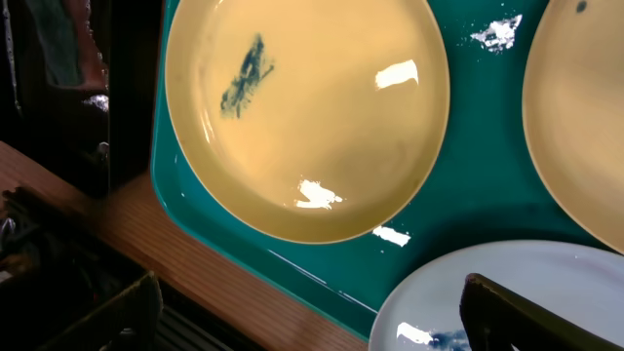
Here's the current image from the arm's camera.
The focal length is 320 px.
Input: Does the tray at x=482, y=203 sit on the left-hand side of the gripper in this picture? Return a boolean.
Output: false
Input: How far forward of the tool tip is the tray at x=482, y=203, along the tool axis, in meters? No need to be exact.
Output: 0.09
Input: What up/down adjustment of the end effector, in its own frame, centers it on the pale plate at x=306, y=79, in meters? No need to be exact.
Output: 0.04 up
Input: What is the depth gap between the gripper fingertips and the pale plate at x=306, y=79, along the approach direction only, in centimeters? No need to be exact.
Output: 14
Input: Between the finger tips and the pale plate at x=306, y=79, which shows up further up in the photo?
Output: the pale plate at x=306, y=79
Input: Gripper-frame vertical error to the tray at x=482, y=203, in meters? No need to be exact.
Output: 0.02 down
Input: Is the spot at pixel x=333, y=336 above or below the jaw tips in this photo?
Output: below
